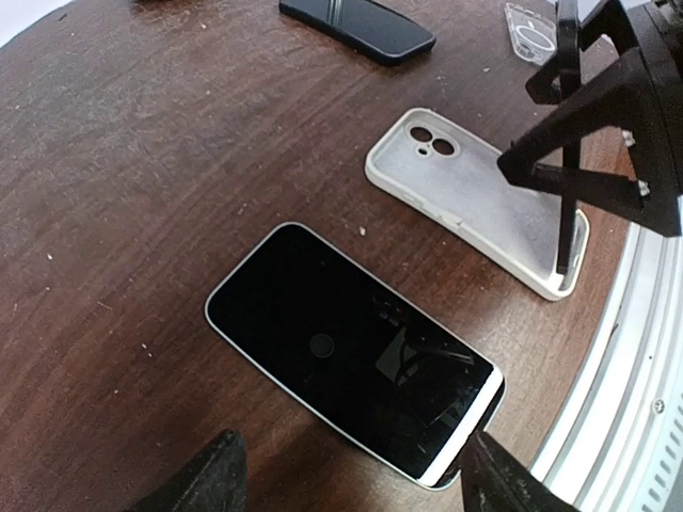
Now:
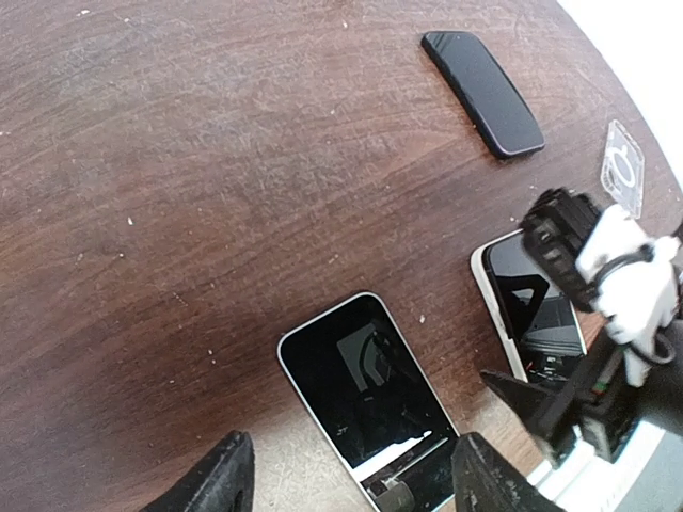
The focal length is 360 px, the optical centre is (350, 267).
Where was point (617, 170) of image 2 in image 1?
[530, 41]
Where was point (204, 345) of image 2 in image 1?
[137, 341]
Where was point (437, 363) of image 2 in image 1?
[400, 271]
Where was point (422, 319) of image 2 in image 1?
[362, 231]
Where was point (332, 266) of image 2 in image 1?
[243, 215]
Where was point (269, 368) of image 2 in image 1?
[207, 341]
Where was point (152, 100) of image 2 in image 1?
[49, 154]
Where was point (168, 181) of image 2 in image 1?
[74, 209]
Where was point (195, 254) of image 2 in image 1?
[110, 258]
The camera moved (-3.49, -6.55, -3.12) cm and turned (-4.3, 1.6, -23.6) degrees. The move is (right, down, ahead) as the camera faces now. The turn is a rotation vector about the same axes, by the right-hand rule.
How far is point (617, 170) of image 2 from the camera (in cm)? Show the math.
Match in image 1: (530, 41)
Lens distortion: too large to triangulate
Estimated depth ≈ 35.6 cm
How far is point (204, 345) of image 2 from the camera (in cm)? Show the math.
Match in image 1: (137, 341)
Lens distortion: too large to triangulate
Estimated depth ≈ 18.8 cm
